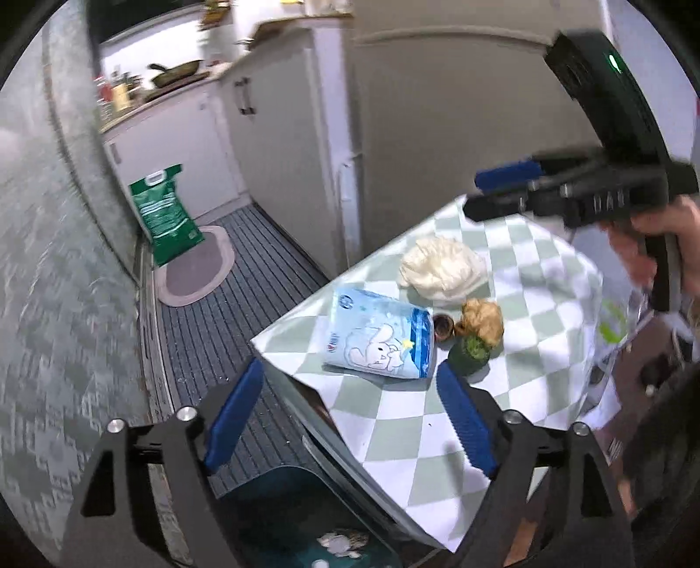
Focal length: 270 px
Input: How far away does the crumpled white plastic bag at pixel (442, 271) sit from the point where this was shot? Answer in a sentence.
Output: The distance between the lens and the crumpled white plastic bag at pixel (442, 271) is 21.3 cm.
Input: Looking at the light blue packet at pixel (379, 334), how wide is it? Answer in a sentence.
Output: The width across the light blue packet at pixel (379, 334) works out to 7.4 cm.
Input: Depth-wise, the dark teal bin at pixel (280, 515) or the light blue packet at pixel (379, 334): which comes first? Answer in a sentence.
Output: Comparing how far the dark teal bin at pixel (280, 515) and the light blue packet at pixel (379, 334) are from the camera, the nearer is the light blue packet.
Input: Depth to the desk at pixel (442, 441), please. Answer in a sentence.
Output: Seen from the camera, the desk at pixel (442, 441) lies at a depth of 13.5 cm.
